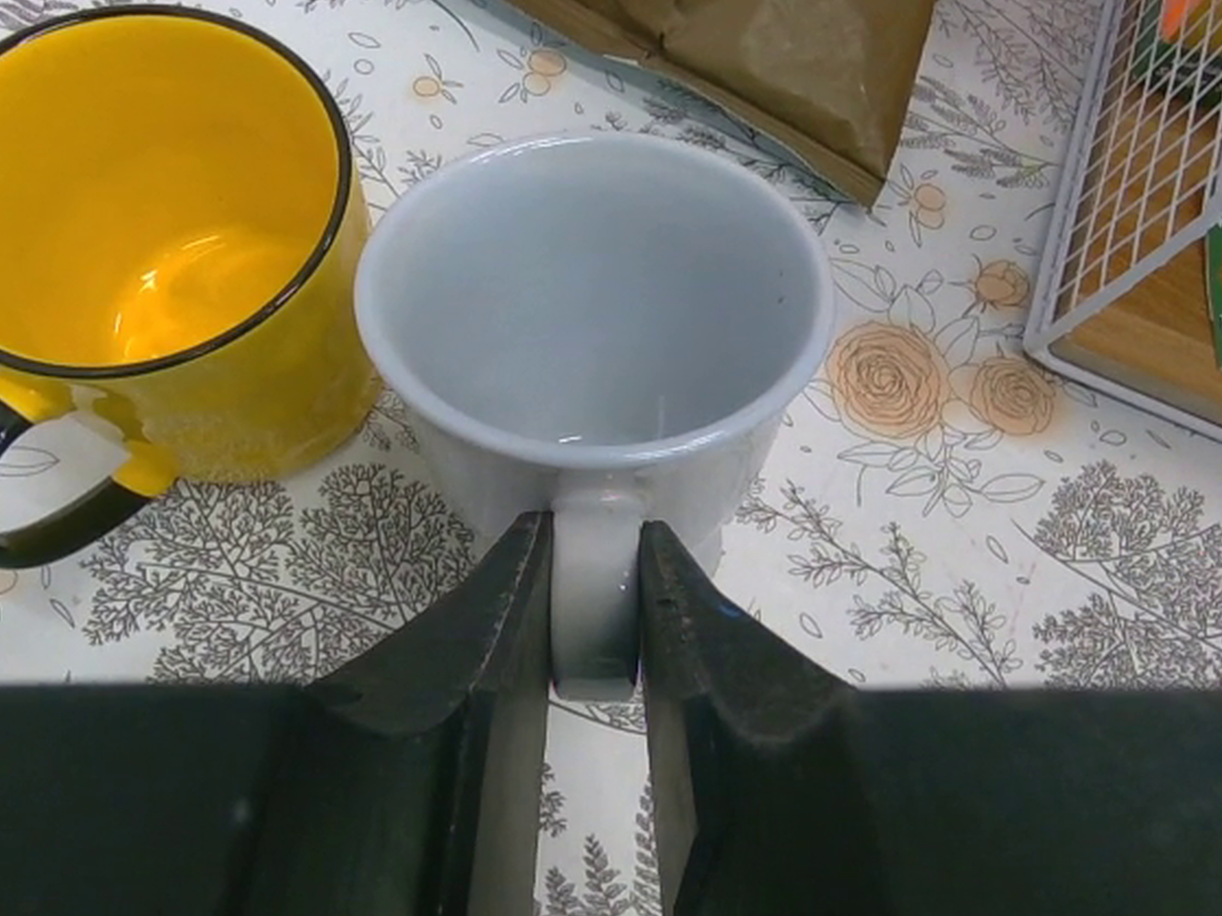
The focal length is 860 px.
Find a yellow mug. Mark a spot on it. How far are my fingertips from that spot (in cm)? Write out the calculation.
Where the fingertips would meet: at (595, 540), depth ~ 14.9 cm
Yellow mug: at (147, 210), depth ~ 22.8 cm
Forward = object depth - fingertip depth = 22.8 - 14.9 = 7.9 cm
Right of the fingertips ~ -12.1 cm
Down from the fingertips ~ -7.8 cm
Total distance = sqrt(forward**2 + right**2 + down**2) = sqrt(7.9**2 + (-12.1)**2 + (-7.8)**2) = 16.4 cm
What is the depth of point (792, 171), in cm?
28.8
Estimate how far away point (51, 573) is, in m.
0.224
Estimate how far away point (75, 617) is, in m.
0.221
